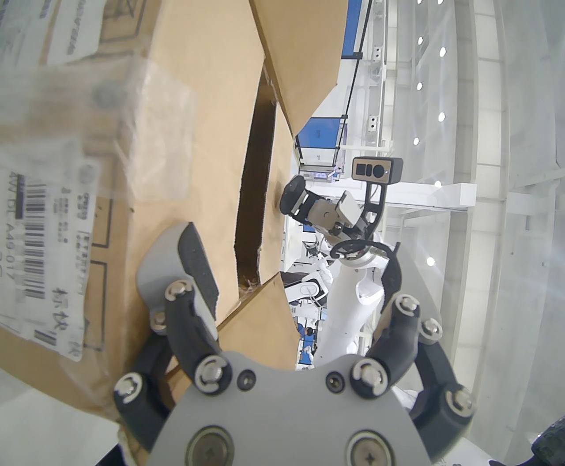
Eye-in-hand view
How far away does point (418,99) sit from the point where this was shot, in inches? 216.9
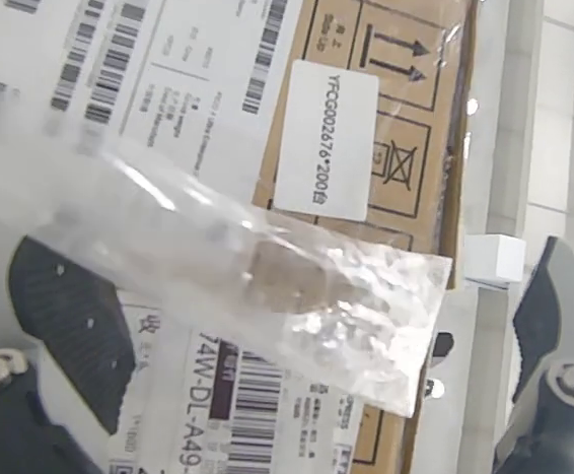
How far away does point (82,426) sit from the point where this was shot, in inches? 3.2
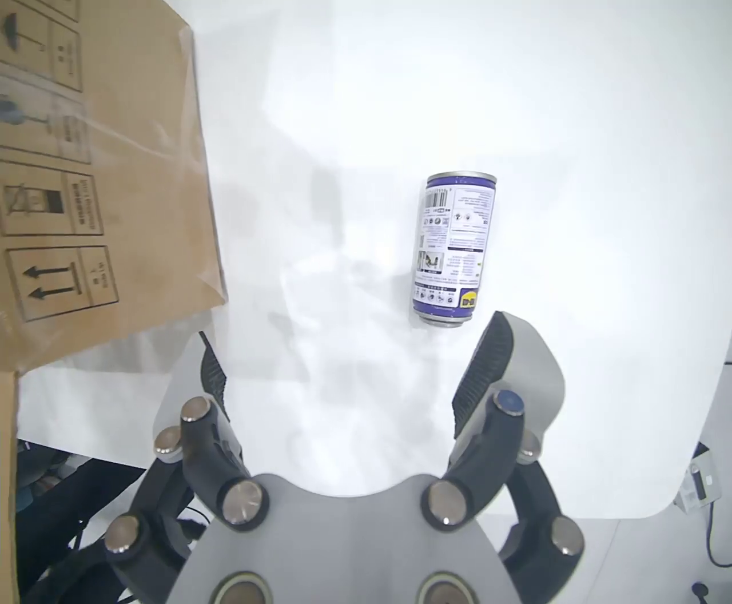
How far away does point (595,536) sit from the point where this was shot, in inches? 34.8
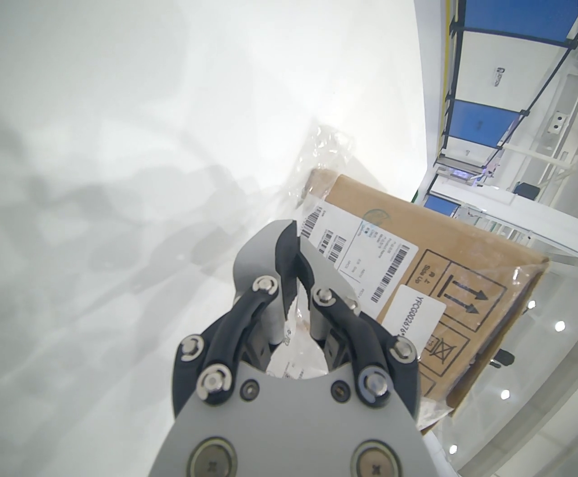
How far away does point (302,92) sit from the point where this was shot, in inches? 5.3
